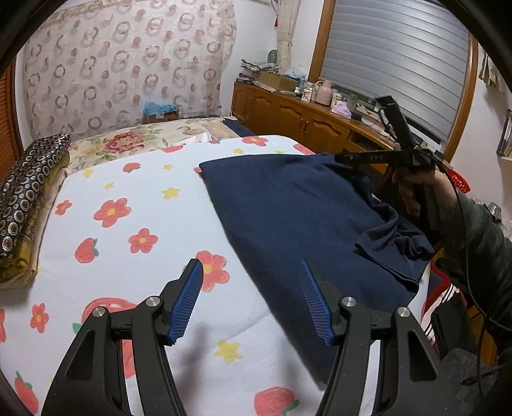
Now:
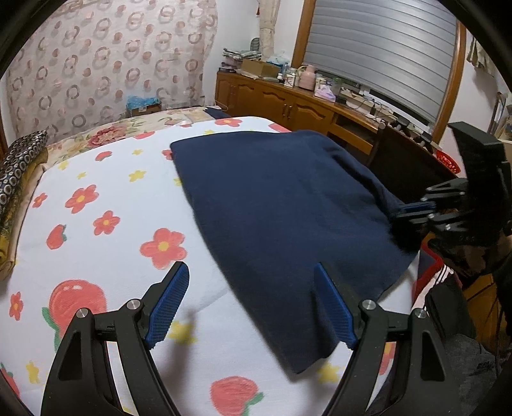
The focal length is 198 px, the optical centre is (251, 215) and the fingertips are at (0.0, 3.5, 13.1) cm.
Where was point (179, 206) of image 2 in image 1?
[216, 228]
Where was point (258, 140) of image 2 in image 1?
[284, 162]
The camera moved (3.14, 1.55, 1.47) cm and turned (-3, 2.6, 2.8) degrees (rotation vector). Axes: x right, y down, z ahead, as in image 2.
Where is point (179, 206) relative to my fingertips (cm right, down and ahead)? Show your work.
Same point in image 1: (216, 228)
Lens distortion: too large to triangulate
Depth ~ 20.6 cm
Right of the camera ~ -7.8 cm
Down from the camera ~ -0.9 cm
Offset = (right, down, depth) - fingertips = (-7.8, -0.9, 20.6) - (0.0, 3.5, 13.1) = (-7.8, -4.4, 7.5) cm
Between the fingers? no
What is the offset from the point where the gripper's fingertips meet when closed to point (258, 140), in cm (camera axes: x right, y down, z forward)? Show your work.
Same point in image 1: (284, 162)
Lens distortion: too large to triangulate
Depth ~ 30.7 cm
Right of the camera ~ 1.1 cm
Down from the camera ~ -12.1 cm
Offset = (right, down, depth) - fingertips = (1.1, -12.1, 30.7) - (0.0, 3.5, 13.1) = (1.1, -15.6, 17.6) cm
Between the fingers? no
